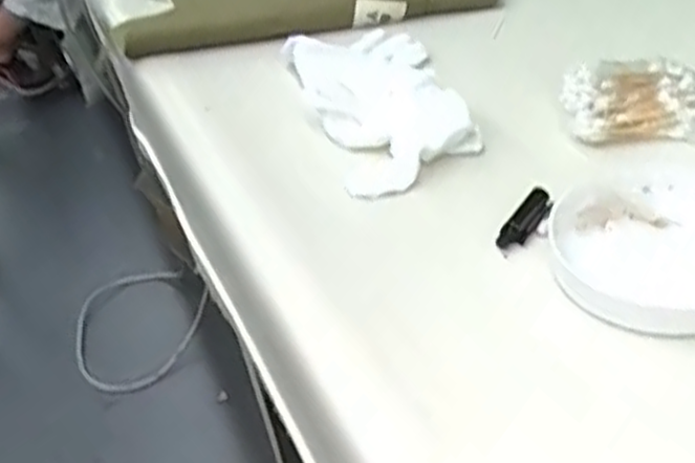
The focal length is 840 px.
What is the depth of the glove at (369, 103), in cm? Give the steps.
Edge pixels: (298, 36), (377, 198)
True size ≈ 12.2 cm
Size in the image = √((377 − 298)² + (198 − 36)²) = 180 px
Distance from the camera = focal length × true size ÷ size in the image = 840 × 12.2 ÷ 180 = 56.9 cm
